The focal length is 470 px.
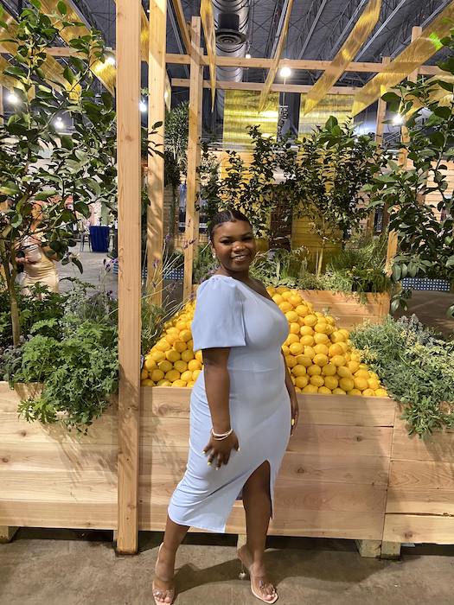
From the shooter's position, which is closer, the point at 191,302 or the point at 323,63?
the point at 191,302

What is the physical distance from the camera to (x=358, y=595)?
6.33ft

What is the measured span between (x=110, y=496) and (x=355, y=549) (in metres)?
1.19

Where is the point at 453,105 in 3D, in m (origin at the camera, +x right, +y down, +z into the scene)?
(0.99, -0.86, 2.04)

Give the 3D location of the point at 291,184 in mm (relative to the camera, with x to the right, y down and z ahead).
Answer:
(860, -1564, 6191)

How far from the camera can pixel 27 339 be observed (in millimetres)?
2424

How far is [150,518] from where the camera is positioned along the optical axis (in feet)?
7.08

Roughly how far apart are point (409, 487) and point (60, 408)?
5.20 feet

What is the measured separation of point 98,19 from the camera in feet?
31.7

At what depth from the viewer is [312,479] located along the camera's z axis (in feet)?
6.97

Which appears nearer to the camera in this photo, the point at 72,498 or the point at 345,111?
the point at 72,498

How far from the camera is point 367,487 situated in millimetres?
2125

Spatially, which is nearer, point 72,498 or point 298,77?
point 72,498

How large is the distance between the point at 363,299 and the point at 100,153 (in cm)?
382

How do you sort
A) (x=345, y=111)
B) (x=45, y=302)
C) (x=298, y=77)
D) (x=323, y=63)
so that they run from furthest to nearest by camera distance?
(x=298, y=77) → (x=345, y=111) → (x=323, y=63) → (x=45, y=302)

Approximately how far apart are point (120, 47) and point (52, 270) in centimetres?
284

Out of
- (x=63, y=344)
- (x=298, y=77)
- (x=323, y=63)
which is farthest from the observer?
(x=298, y=77)

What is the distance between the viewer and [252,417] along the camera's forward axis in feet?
5.36

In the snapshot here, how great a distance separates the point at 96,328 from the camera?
2.17 meters

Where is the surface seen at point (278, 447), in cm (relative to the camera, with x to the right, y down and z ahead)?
(19, 55, 177)

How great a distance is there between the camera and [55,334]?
2346 mm

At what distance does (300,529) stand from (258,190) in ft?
16.6

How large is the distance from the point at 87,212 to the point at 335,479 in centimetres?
165
